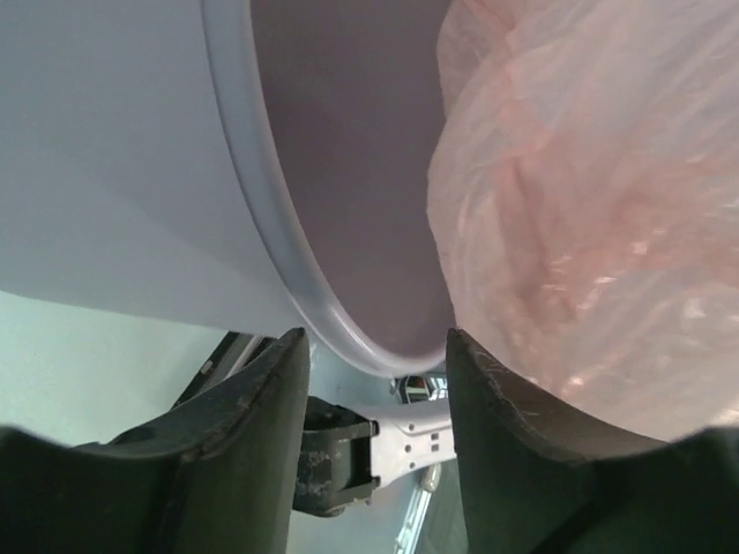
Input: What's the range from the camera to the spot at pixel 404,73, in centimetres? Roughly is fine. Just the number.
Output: 31
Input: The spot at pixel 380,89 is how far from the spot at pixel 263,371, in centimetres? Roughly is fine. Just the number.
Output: 25
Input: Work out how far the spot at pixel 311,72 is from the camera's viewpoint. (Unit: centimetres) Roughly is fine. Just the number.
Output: 31
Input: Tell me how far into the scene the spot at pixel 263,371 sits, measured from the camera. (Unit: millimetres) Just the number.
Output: 108
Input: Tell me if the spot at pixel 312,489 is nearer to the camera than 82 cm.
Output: Yep
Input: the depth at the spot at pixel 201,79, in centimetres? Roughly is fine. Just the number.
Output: 13
